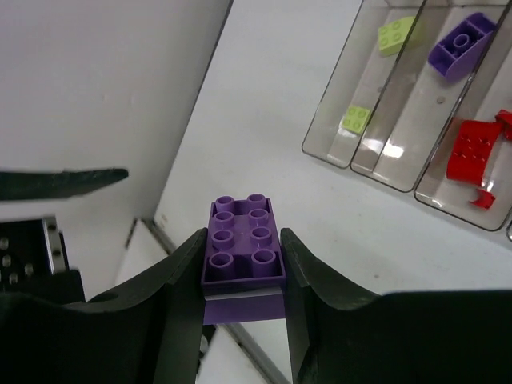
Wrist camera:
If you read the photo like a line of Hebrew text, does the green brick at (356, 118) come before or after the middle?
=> Before
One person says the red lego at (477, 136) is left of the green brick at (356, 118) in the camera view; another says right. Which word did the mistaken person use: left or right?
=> Left
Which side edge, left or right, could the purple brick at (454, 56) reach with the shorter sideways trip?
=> Right
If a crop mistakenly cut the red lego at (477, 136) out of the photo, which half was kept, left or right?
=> Left
